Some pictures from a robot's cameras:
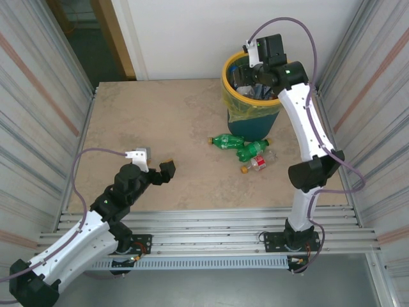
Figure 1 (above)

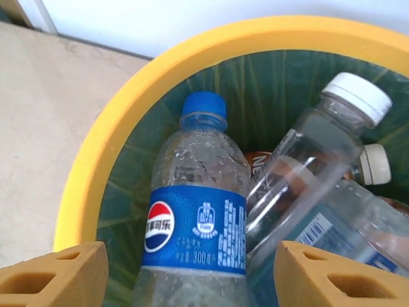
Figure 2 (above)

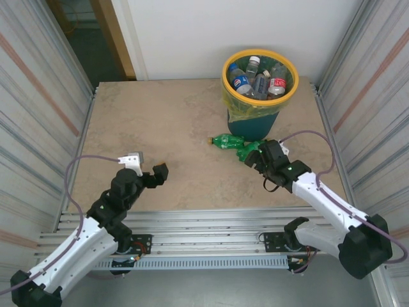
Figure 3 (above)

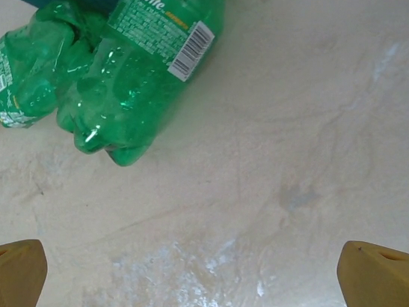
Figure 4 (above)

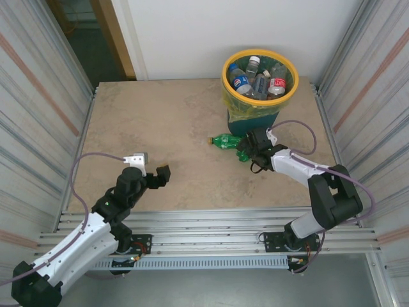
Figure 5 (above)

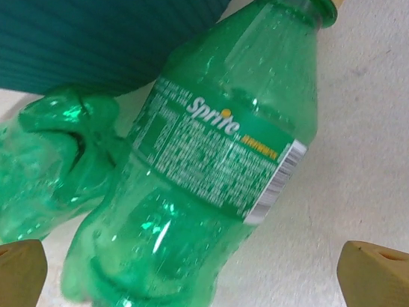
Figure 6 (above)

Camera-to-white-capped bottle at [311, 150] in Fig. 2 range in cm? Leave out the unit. 19.0
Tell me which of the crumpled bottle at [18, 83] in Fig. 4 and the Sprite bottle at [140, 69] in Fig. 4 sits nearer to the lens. Sprite bottle
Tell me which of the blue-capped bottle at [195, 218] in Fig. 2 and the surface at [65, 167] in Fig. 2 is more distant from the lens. surface at [65, 167] in Fig. 2
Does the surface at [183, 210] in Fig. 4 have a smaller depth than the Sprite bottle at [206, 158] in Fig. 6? No
